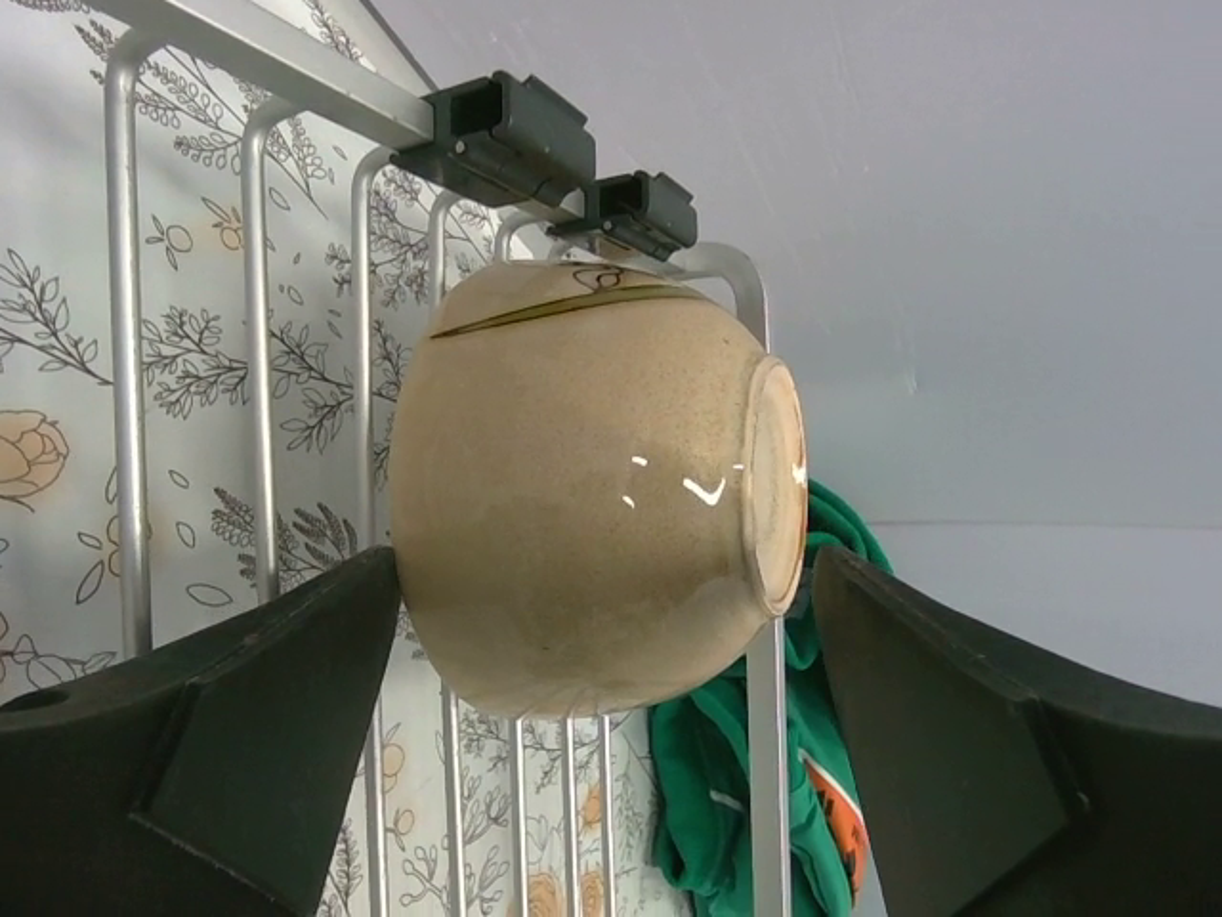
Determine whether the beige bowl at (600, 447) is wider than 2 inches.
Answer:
yes
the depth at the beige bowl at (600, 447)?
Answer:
4.8 inches
